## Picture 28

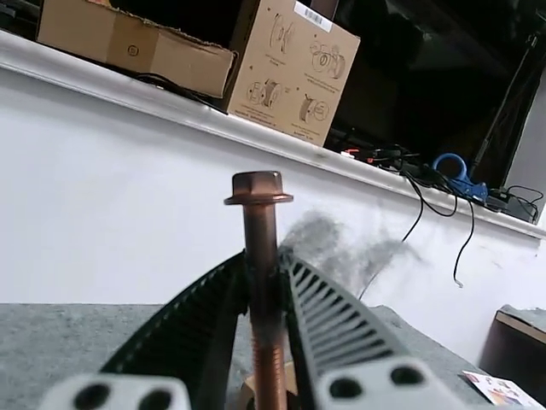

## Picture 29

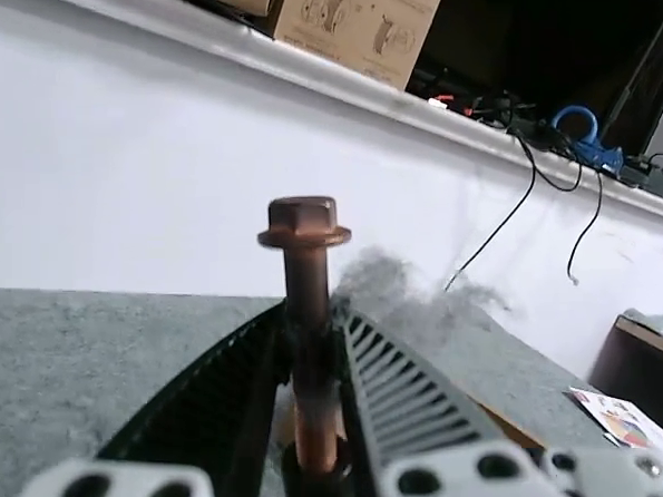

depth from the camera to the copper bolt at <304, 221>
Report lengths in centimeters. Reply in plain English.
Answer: The depth is 12.3cm.
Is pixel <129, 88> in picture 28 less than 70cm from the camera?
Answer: Yes
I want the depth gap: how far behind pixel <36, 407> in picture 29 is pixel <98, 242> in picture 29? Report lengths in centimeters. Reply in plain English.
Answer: It's 14.2cm farther away.
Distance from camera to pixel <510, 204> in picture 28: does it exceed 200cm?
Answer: No
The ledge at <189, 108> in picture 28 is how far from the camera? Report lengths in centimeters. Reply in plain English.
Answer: It's about 42.1cm away.
